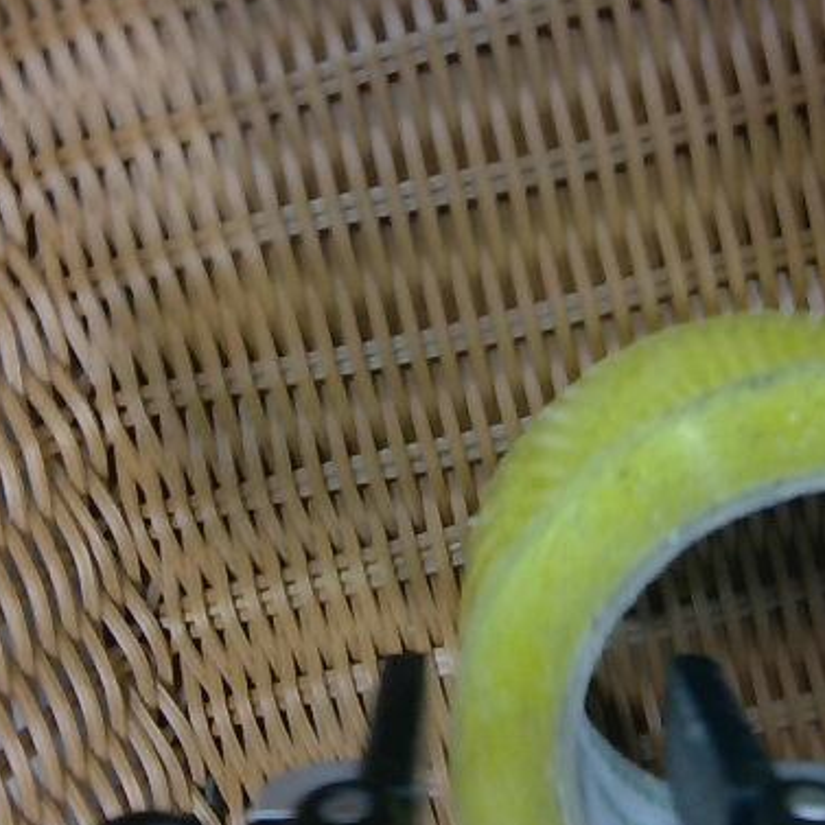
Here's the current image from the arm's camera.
Alignment to the tape, two components please: lateral and vertical.
[A] right: 0.020 meters / up: 0.052 meters
[B] right: 0.020 meters / down: 0.052 meters

A

